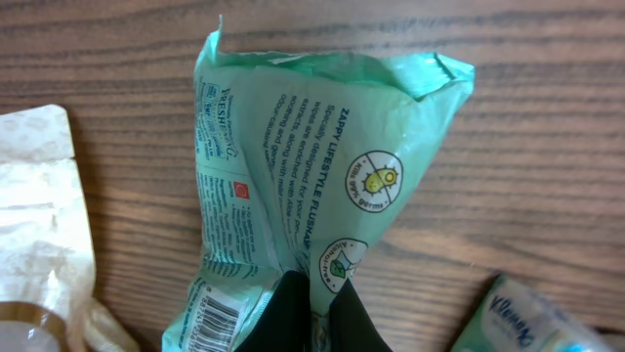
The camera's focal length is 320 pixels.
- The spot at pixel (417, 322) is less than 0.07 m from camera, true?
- No.
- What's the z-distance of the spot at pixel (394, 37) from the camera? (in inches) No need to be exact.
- 5 in.
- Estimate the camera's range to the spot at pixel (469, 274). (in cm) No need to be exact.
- 16 cm.
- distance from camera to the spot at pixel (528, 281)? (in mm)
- 157 mm.
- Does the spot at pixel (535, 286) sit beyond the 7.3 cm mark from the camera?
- Yes.
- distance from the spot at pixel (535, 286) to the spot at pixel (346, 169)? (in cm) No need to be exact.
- 15 cm.
